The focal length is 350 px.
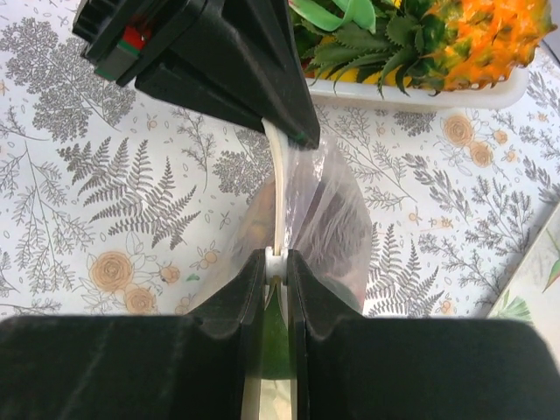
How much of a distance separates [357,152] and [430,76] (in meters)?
0.13

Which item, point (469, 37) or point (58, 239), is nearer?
point (469, 37)

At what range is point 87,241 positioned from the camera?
34.4 centimetres

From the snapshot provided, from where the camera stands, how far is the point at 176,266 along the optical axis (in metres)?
0.35

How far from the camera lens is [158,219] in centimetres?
35.6

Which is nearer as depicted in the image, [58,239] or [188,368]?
[188,368]

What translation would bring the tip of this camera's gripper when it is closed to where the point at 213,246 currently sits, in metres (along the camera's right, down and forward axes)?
(-0.069, 0.015, 0.211)

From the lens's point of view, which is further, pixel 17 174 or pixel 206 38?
pixel 17 174

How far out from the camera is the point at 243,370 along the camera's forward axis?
69mm

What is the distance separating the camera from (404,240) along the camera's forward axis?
1.283 ft

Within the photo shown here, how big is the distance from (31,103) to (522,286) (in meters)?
0.58

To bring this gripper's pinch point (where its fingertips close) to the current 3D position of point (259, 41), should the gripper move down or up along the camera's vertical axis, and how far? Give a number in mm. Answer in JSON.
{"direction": "up", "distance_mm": 86}

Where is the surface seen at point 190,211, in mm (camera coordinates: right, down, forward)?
(-95, -3, 362)

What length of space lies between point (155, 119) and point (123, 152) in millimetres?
49

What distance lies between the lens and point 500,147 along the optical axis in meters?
0.42

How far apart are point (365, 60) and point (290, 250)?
193 mm

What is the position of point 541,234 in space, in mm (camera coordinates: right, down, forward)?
(308, 25, 402)

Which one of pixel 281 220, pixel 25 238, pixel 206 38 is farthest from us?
pixel 25 238

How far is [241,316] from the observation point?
8.0cm

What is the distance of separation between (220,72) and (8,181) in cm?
33.6

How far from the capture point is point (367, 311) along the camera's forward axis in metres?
0.37

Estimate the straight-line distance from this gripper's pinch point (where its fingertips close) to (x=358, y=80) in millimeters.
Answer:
214

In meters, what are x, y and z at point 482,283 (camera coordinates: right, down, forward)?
(0.236, 0.081, 0.397)

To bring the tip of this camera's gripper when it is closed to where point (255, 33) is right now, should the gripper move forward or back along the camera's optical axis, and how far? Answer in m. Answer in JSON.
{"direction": "back", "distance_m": 0.020}

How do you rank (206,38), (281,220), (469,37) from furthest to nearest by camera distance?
(469,37), (281,220), (206,38)

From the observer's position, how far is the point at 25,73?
0.36 meters

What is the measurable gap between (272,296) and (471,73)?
0.793 ft
